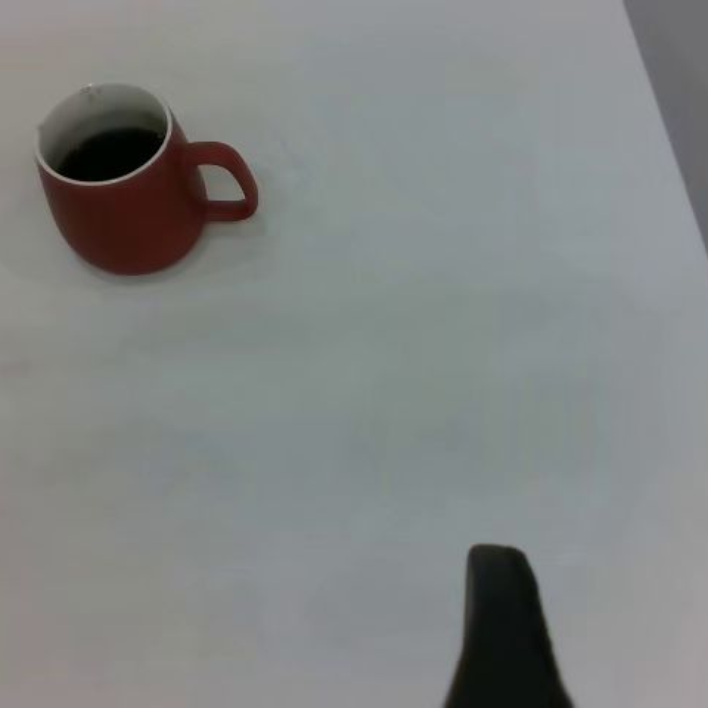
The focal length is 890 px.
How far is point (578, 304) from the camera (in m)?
0.558
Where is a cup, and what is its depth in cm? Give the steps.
Position in the image: (123, 214)
Endpoints: (85, 88), (187, 252)
Apparent size = √((187 - 85)² + (252 - 88)²) = 193 px
Real size ≈ 11.8 cm
Distance = focal length · real size / apparent size = 890 · 11.8 / 193 = 54.4 cm
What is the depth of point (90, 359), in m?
0.544
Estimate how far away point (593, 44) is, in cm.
66.8
